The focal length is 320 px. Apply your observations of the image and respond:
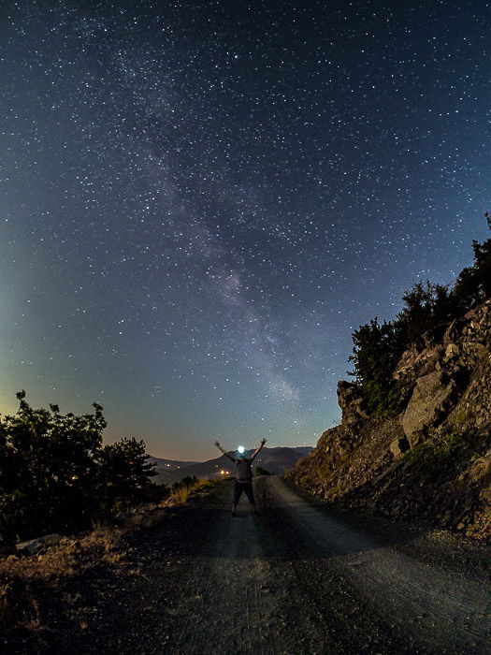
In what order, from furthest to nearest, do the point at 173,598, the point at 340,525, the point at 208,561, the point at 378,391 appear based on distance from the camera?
1. the point at 378,391
2. the point at 340,525
3. the point at 208,561
4. the point at 173,598

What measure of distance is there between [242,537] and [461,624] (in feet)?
18.2

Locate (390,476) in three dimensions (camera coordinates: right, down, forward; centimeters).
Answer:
(532, 547, 1178)

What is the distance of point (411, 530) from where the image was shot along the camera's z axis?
780cm

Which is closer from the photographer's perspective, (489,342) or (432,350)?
(489,342)

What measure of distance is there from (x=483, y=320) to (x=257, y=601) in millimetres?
14115

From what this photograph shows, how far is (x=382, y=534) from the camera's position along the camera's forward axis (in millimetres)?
7707

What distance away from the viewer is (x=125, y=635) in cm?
364

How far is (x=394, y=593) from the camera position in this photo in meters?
4.38

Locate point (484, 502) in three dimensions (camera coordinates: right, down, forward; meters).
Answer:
(5.53, 4.05, 7.41)

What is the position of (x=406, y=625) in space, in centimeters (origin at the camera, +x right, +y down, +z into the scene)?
(177, 327, 353)

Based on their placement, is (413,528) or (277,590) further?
(413,528)

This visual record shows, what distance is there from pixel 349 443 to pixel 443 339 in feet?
27.3

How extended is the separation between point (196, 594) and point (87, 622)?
1490 millimetres

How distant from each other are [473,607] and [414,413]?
10875 mm

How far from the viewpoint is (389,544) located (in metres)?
6.90

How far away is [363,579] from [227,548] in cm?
326

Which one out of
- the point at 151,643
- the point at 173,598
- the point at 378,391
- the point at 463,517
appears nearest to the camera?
the point at 151,643

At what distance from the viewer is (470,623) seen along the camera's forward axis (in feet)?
11.5

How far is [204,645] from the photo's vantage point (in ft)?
11.1

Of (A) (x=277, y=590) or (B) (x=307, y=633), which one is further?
(A) (x=277, y=590)

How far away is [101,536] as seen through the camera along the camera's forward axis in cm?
748

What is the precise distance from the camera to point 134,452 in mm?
22359
